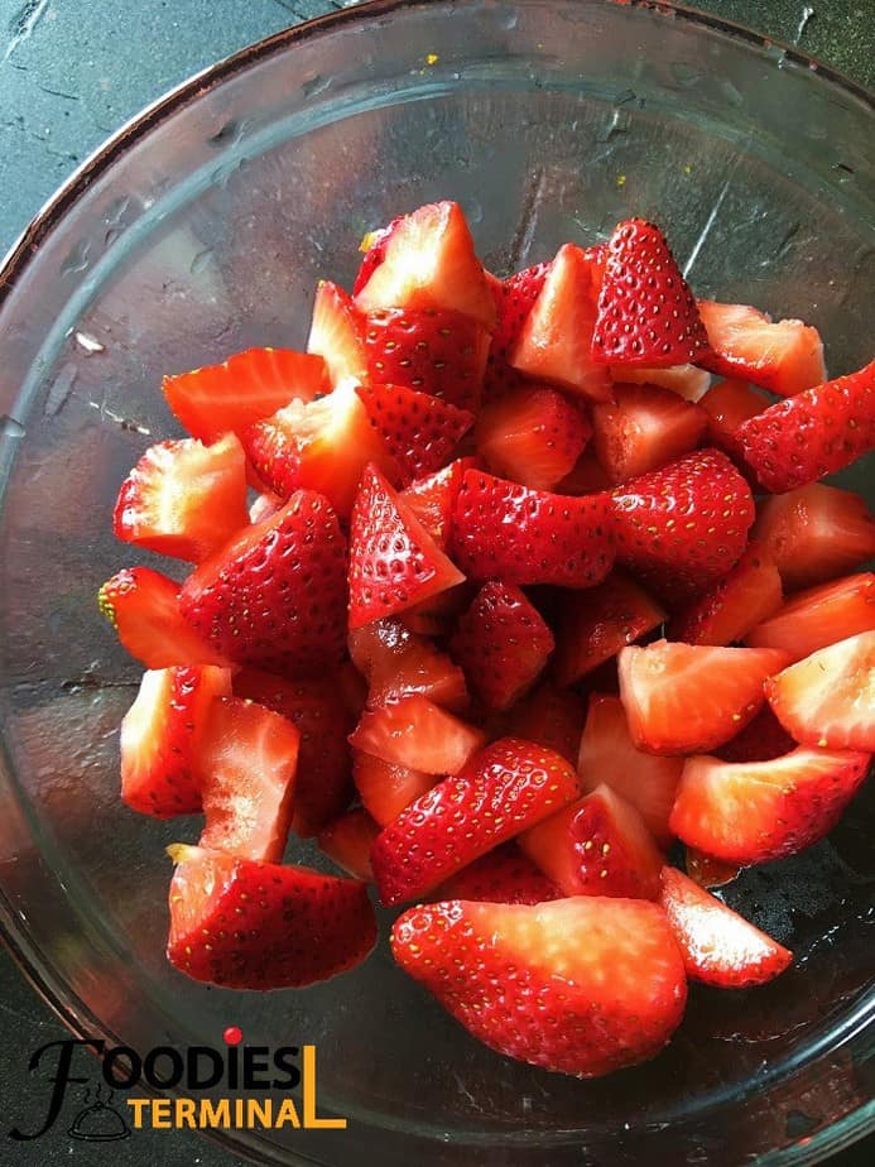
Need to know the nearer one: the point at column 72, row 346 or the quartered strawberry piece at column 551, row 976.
The quartered strawberry piece at column 551, row 976

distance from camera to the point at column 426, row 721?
9.8 in

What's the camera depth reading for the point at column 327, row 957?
9.9 in

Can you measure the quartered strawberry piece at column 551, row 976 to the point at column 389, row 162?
5.4 in

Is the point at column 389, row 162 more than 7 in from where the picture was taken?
Yep

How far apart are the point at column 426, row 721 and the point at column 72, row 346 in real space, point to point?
3.4 in

